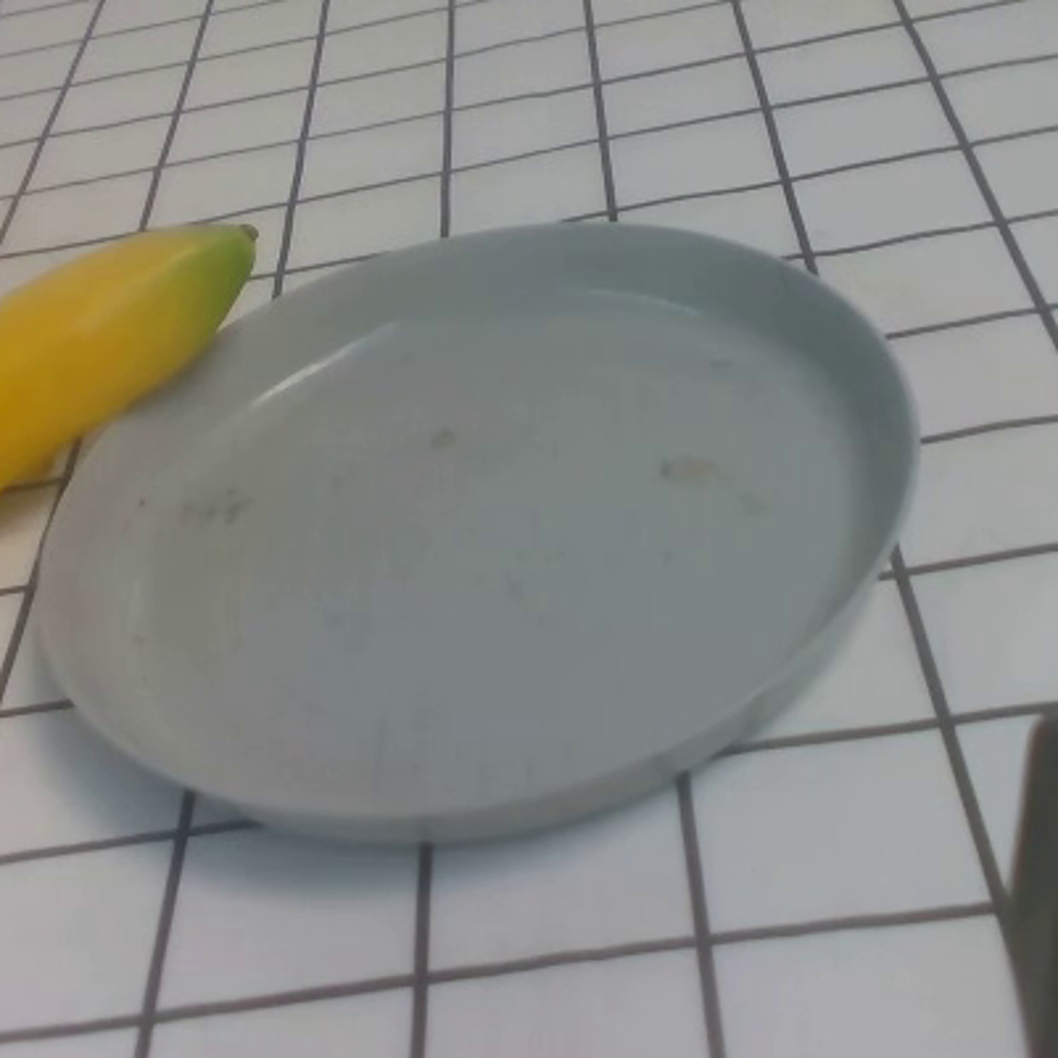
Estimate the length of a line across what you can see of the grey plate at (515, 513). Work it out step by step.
Actual size ≈ 17.8 cm
Edge pixels: (58, 677), (907, 394)
Size in pixels = √((907 − 58)² + (677 − 394)²) = 895 px
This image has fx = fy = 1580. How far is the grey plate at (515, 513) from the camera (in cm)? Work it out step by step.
Depth = focal length × actual size / size in pixels = 1580 × 17.8 / 895 = 31.4 cm
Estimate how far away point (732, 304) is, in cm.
37.7
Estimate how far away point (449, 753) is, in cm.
29.4
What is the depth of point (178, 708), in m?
0.316
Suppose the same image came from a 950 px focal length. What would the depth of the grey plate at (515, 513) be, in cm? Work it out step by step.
Depth = focal length × actual size / size in pixels = 950 × 17.8 / 895 = 18.9 cm
